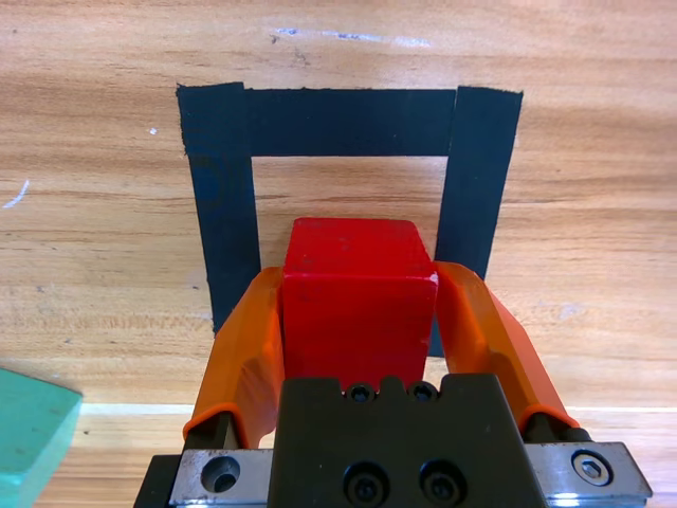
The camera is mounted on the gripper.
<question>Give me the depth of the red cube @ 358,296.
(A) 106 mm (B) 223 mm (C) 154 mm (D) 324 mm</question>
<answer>(A) 106 mm</answer>
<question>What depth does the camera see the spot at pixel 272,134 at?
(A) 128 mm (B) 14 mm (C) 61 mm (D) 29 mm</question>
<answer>(A) 128 mm</answer>
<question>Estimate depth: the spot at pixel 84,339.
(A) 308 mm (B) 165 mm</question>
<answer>(B) 165 mm</answer>
